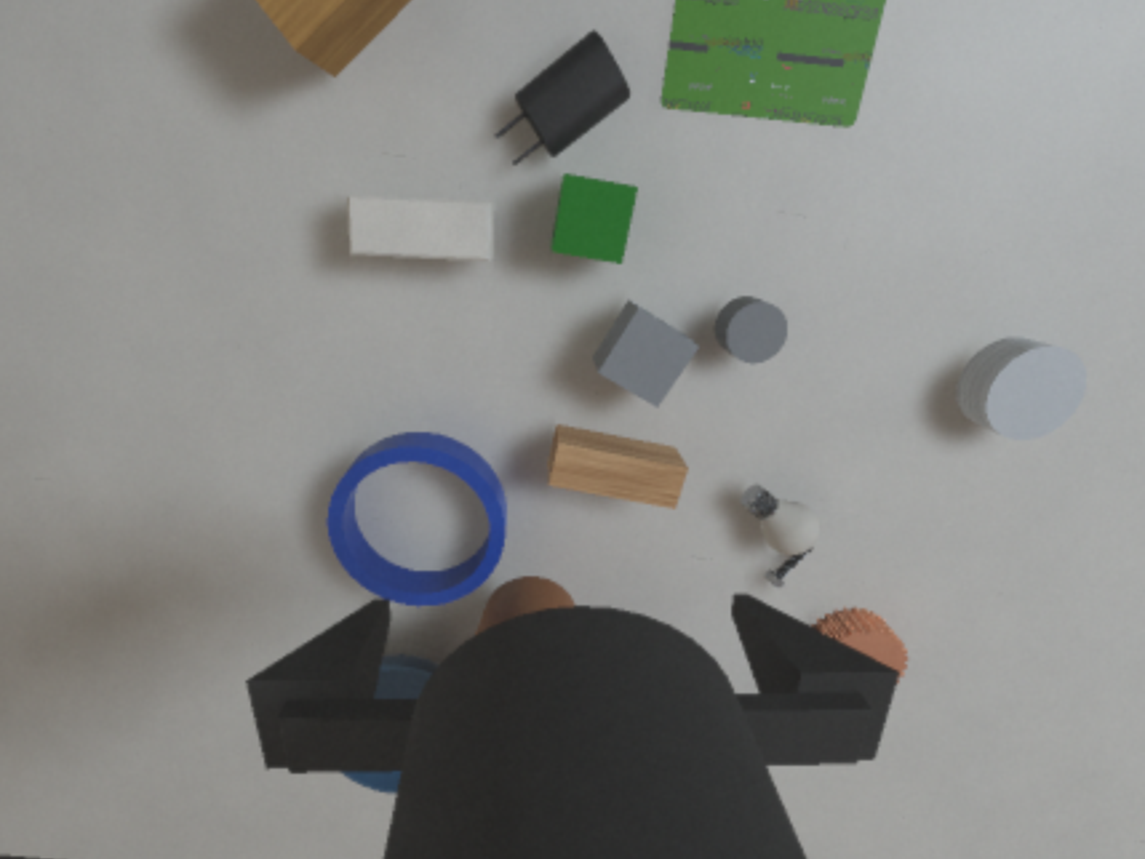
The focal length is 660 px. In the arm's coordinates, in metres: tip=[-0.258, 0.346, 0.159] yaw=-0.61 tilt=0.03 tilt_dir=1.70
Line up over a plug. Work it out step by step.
Plug: pixel (572, 94)
Spot straight below the gripper: (547, 414)
Gap right in the image ≈ 0.010 m
Gap up in the image ≈ 0.140 m
Image right, in the arm's axes = (cos(yaw), sin(yaw)) = (cos(-0.61), sin(-0.61)) = (0.820, -0.573)
Image up, in the arm's axes = (-sin(yaw), cos(yaw)) = (0.573, 0.820)
Move = gap right × image right + gap up × image up = 0.010 × (0.820, -0.573) + 0.140 × (0.573, 0.820) = (0.088, 0.109) m
New position = tip + move = (-0.258, 0.346) + (0.088, 0.109) = (-0.170, 0.455) m
Distance to move = √(0.088² + 0.109²) = 0.140 m
Lined up before moving (within 0.02 m)? 0.140 ≥ 0.02, so no
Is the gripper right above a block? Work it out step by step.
Block: pixel (615, 468)
Spot straight below the gripper: (547, 414)
Gap right in the image ≈ 0.032 m
Gap up in the image ≈ -0.018 m
Image right, in the arm's axes = (cos(yaw), sin(yaw)) = (cos(-0.61), sin(-0.61)) = (0.820, -0.573)
Image up, in the arm's axes = (-sin(yaw), cos(yaw)) = (0.573, 0.820)
Move = gap right × image right + gap up × image up = 0.032 × (0.820, -0.573) + (-0.018) × (0.573, 0.820) = (0.016, -0.033) m
New position = tip + move = (-0.258, 0.346) + (0.016, -0.033) = (-0.242, 0.313) m
Distance to move = √(0.016² + (-0.033)²) = 0.037 m
Lined up (within 0.02 m)? 0.037 ≥ 0.02, so no
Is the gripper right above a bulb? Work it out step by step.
Bulb: pixel (783, 521)
Spot straight below the gripper: (547, 414)
Gap right in the image ≈ 0.121 m
Gap up in the image ≈ -0.051 m
Image right, in the arm's axes = (cos(yaw), sin(yaw)) = (cos(-0.61), sin(-0.61)) = (0.820, -0.573)
Image up, in the arm's axes = (-sin(yaw), cos(yaw)) = (0.573, 0.820)
Move = gap right × image right + gap up × image up = 0.121 × (0.820, -0.573) + (-0.051) × (0.573, 0.820) = (0.070, -0.111) m
New position = tip + move = (-0.258, 0.346) + (0.070, -0.111) = (-0.188, 0.235) m
Distance to move = √(0.070² + (-0.111)²) = 0.131 m
Lined up (within 0.02 m)? 0.131 ≥ 0.02, so no
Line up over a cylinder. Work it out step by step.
Cylinder: pixel (751, 329)
Spot straight below the gripper: (547, 414)
Gap right in the image ≈ 0.093 m
Gap up in the image ≈ 0.047 m
Image right, in the arm's axes = (cos(yaw), sin(yaw)) = (cos(-0.61), sin(-0.61)) = (0.820, -0.573)
Image up, in the arm's axes = (-sin(yaw), cos(yaw)) = (0.573, 0.820)
Move = gap right × image right + gap up × image up = 0.093 × (0.820, -0.573) + 0.047 × (0.573, 0.820) = (0.103, -0.015) m
New position = tip + move = (-0.258, 0.346) + (0.103, -0.015) = (-0.155, 0.331) m
Distance to move = √(0.103² + (-0.015)²) = 0.104 m
Lined up before moving (within 0.02 m)? 0.104 ≥ 0.02, so no
